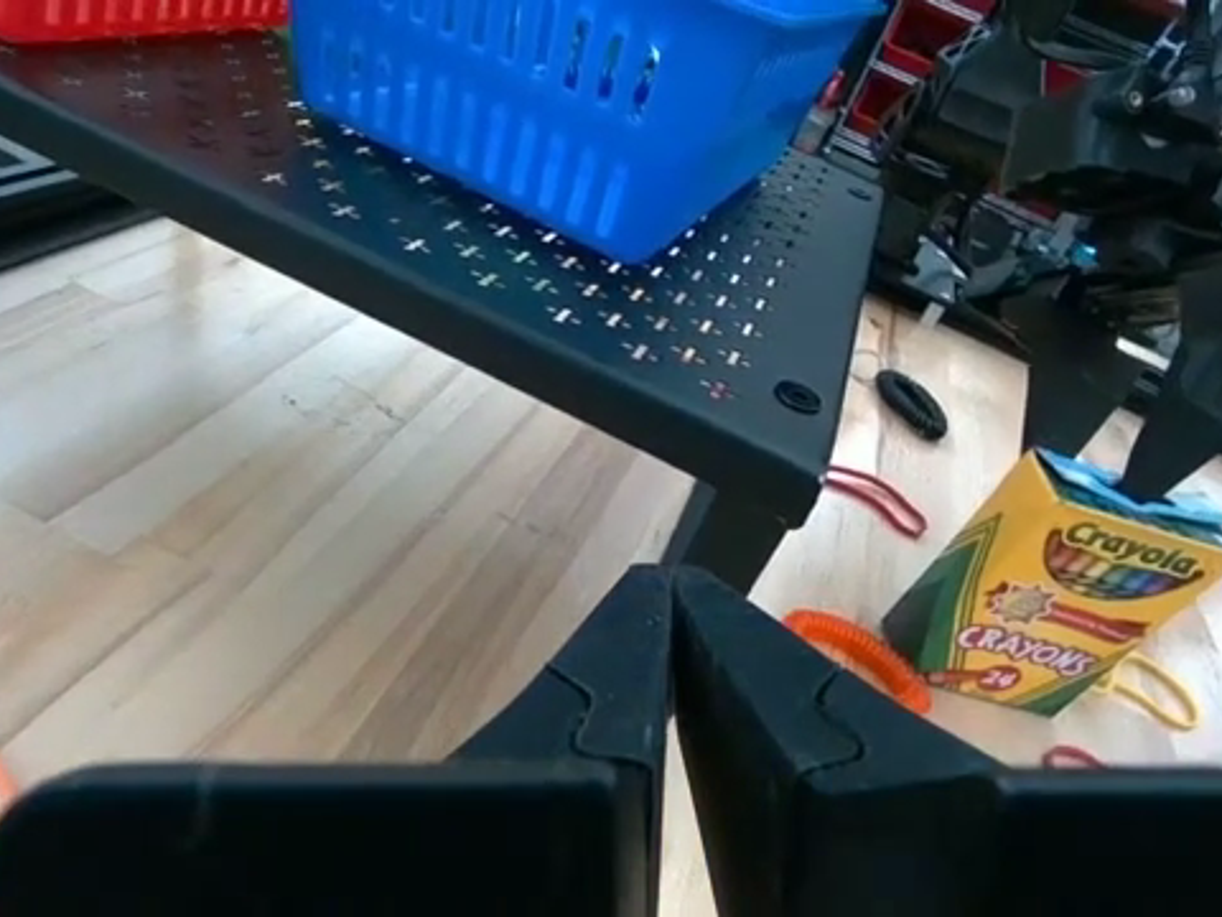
1. Not the length, the width: how wide is the crayon box (cm)?
about 9.6 centimeters
2. Which object, the crayon box or the blue basket, has more distance to the camera?
the crayon box
